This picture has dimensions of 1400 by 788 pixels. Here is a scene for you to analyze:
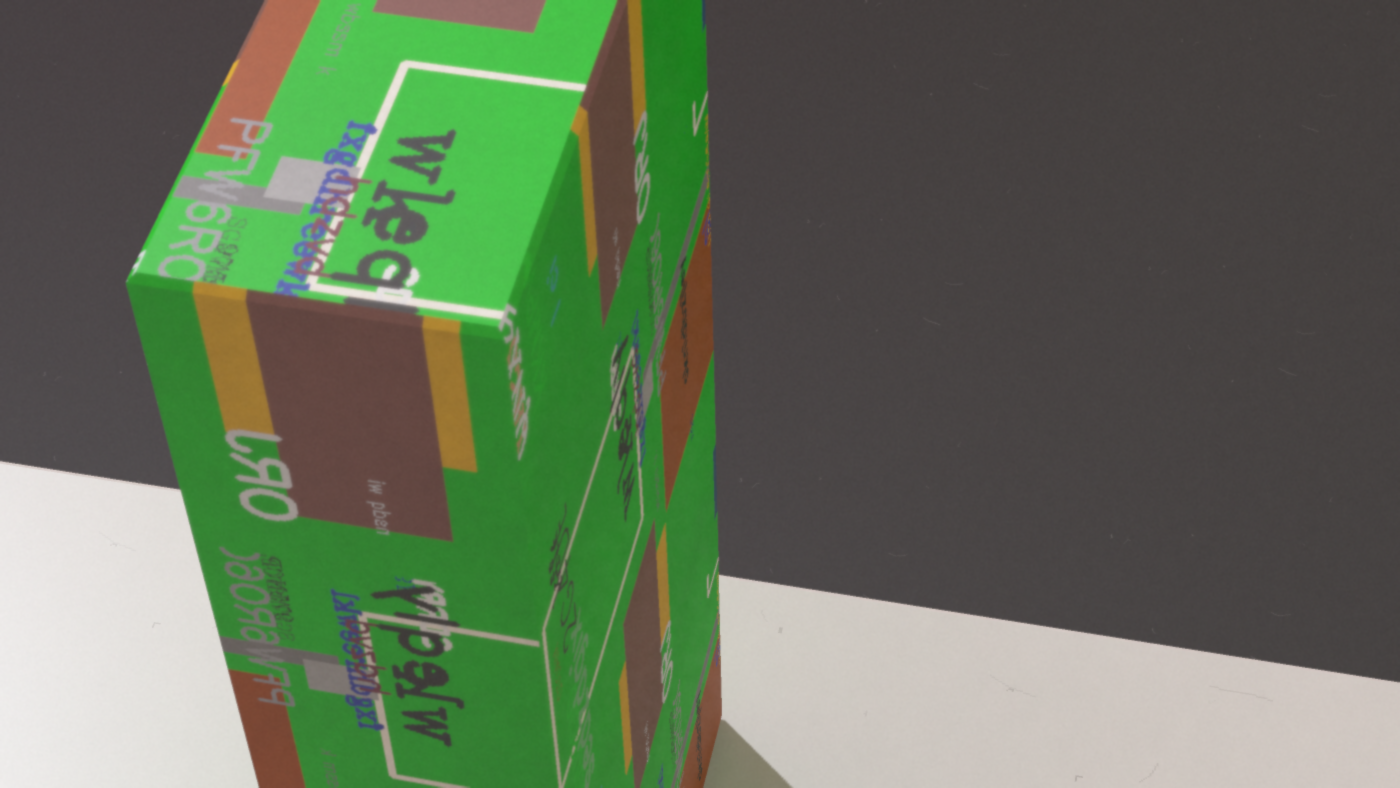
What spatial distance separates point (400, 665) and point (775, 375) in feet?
3.649

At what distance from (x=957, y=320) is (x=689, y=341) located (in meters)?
1.085

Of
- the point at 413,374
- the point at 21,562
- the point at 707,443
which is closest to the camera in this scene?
the point at 413,374

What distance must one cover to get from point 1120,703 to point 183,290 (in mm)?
226

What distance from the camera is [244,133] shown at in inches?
10.32

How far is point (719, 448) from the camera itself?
136.7 cm

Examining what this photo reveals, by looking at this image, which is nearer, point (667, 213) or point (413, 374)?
point (413, 374)

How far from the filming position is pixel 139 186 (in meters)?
1.500

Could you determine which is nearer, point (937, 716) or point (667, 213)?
point (667, 213)

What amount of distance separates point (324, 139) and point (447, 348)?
28mm

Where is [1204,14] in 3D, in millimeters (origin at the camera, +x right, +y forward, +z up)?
(296, 1577, 223)

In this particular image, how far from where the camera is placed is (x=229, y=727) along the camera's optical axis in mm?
434

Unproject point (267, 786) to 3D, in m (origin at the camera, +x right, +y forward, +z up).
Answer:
(-0.051, 0.315, -0.046)

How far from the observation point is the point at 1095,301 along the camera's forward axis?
1428mm

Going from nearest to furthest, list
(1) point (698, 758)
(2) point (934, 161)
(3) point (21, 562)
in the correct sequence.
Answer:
1. (1) point (698, 758)
2. (3) point (21, 562)
3. (2) point (934, 161)

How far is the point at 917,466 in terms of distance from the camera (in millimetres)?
1356

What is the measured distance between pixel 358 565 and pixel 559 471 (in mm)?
23

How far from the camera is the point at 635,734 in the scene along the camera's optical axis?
35.1 centimetres

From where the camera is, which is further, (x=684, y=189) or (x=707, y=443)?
(x=707, y=443)

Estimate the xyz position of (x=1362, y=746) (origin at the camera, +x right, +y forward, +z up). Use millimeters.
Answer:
(105, 427, -56)

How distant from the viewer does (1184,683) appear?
0.436 m

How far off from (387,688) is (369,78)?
0.225ft

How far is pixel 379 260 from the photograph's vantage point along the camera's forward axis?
9.86 inches
